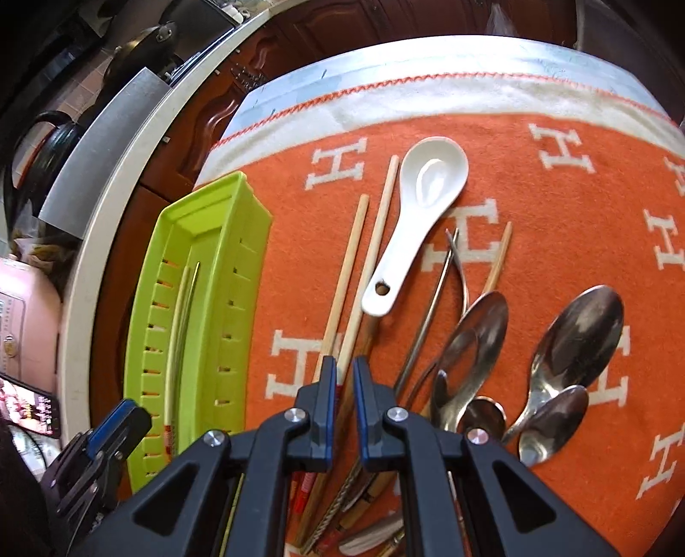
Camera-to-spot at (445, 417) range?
As far as I can tell, the spot at (445, 417) is 0.104 m from the camera.

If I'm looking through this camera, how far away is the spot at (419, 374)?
Looking through the camera, the spot at (419, 374) is about 0.122 m away.

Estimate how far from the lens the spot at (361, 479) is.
The range from the camera to the spot at (361, 479) is 0.113 m.

